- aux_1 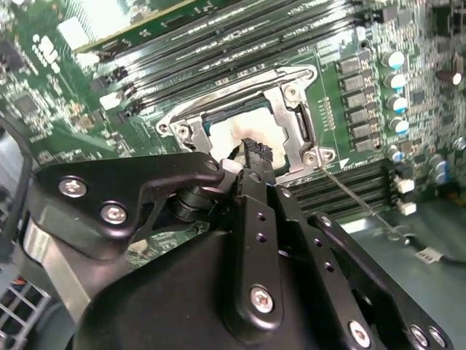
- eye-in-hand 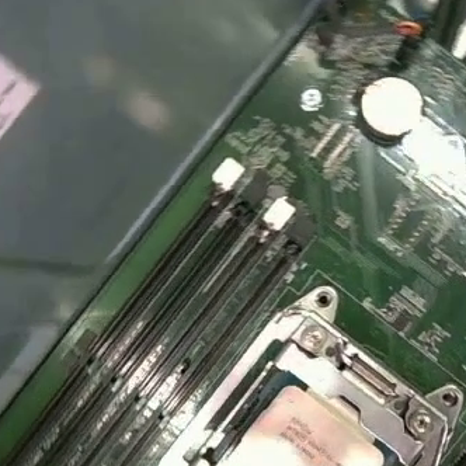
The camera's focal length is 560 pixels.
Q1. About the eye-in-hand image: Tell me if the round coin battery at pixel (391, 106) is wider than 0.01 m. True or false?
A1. true

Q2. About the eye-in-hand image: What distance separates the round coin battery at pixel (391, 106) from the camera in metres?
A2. Close to 0.189 m.

